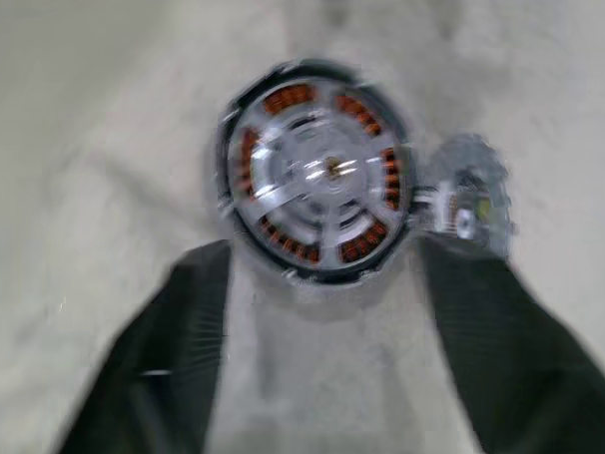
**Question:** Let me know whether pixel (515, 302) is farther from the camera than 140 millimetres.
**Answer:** No

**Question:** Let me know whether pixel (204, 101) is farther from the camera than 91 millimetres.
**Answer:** Yes

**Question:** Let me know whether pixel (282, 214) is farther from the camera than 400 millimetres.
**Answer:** No

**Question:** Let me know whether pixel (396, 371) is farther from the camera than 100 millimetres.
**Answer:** Yes

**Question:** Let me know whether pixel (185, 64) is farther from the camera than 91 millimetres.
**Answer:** Yes

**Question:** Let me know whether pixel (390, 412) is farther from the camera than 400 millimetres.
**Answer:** No

